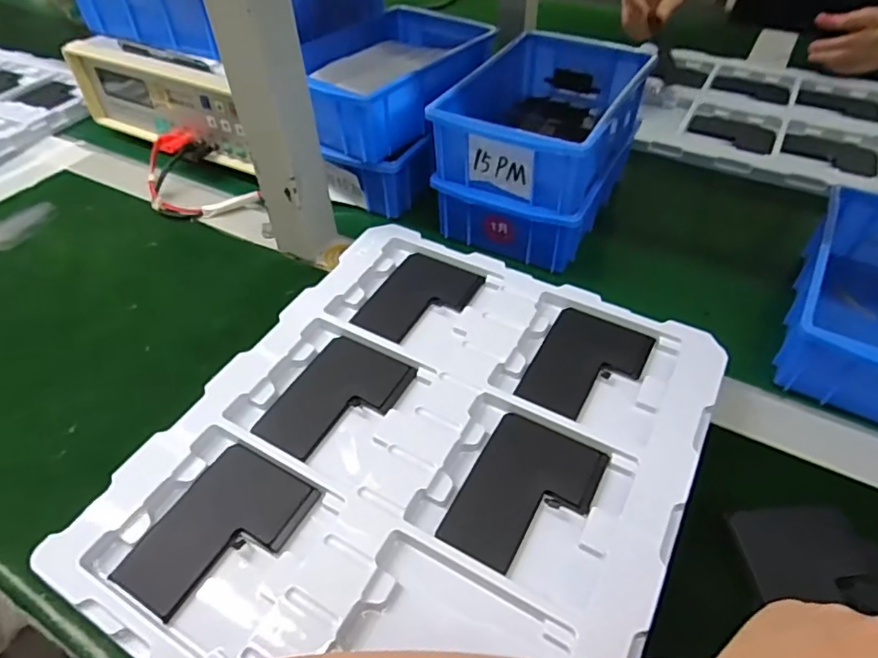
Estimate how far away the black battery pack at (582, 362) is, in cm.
36.0
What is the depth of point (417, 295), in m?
0.408
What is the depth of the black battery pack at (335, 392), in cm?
34.9
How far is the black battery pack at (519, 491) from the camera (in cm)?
30.4
